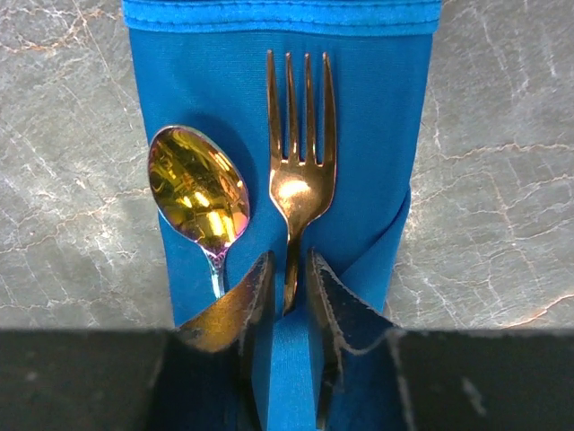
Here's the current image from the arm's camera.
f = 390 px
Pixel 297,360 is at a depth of 6.5 in.
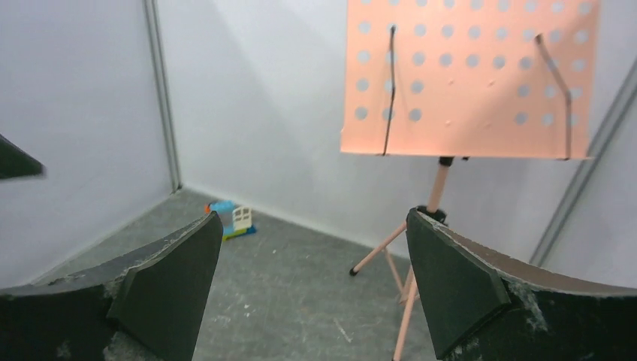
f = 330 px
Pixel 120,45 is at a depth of 36.1 in.
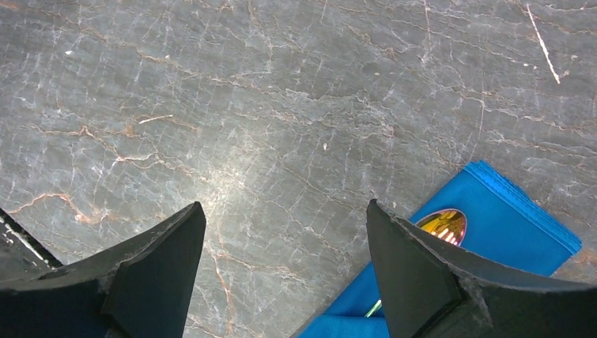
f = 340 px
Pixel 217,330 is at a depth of 11.1 in.
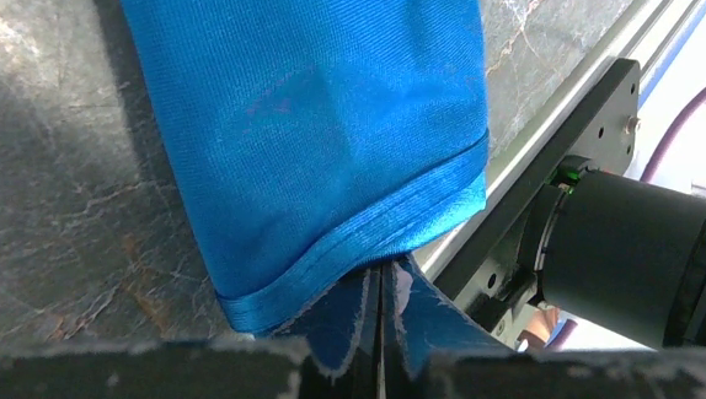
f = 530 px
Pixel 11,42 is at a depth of 3.1 in.
